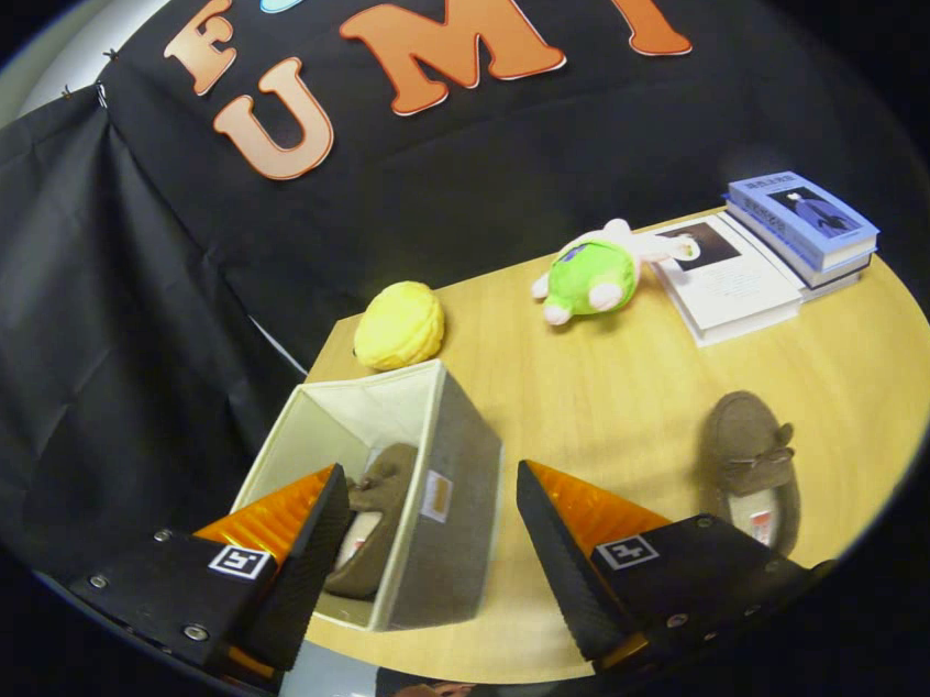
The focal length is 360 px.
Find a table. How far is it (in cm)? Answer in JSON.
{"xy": [627, 394], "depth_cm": 36.6}
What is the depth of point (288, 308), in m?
1.040
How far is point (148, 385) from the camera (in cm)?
70.1
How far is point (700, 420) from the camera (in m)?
0.285
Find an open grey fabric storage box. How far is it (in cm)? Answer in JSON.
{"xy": [453, 493], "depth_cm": 25.2}
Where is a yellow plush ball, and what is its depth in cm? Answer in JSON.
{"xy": [399, 325], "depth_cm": 54.6}
